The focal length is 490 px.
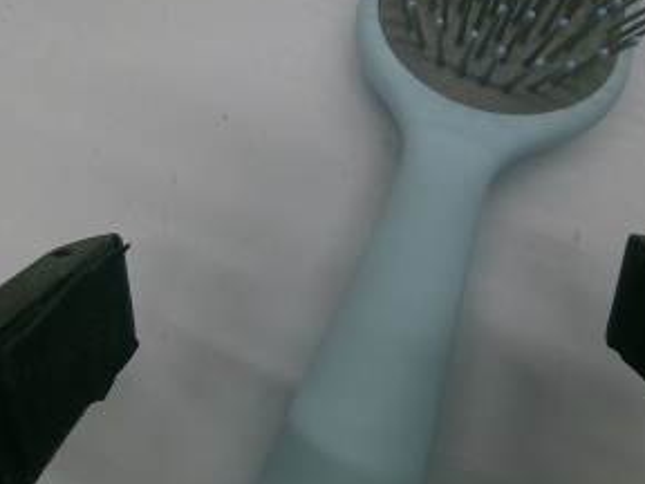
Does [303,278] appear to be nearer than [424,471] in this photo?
No

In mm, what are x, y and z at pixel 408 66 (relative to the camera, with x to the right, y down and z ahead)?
(21, -42, 116)

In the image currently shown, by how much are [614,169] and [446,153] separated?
5.4cm

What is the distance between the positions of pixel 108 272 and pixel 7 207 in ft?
0.220

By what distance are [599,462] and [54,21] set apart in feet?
0.606

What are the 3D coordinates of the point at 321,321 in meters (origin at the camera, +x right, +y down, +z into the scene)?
(0.000, 0.018, 0.114)

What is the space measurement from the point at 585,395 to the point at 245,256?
85 mm

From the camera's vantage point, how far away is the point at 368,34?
0.122m

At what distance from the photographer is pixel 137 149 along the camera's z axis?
13.0cm

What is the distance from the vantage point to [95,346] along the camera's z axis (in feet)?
0.240

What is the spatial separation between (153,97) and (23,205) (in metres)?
0.044

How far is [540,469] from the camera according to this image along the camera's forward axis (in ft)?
0.340

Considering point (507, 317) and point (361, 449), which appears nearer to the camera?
point (361, 449)

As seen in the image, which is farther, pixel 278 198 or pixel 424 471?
pixel 278 198

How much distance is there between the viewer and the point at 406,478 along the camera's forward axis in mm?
89

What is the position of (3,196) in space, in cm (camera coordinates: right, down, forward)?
(-8.1, -1.2, 12.4)

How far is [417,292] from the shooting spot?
0.098 m

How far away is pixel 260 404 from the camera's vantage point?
0.352 ft

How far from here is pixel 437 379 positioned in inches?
3.79

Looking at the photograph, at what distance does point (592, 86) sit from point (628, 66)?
0.043ft

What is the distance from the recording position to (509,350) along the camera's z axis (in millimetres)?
112
